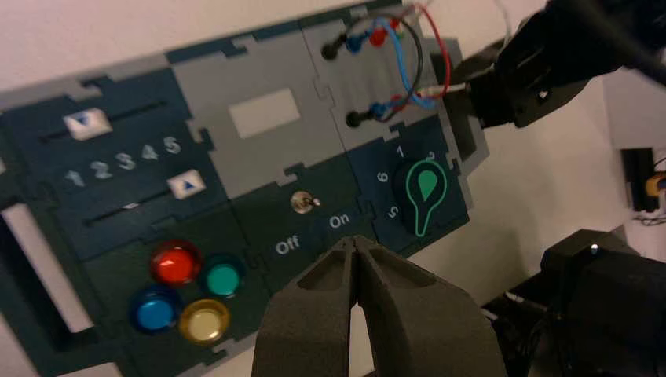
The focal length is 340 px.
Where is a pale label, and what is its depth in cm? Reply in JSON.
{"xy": [265, 113], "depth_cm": 25.3}
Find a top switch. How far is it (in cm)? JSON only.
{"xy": [303, 202], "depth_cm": 26.5}
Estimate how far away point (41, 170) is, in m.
0.203
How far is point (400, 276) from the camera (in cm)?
9.7
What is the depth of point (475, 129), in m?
0.327
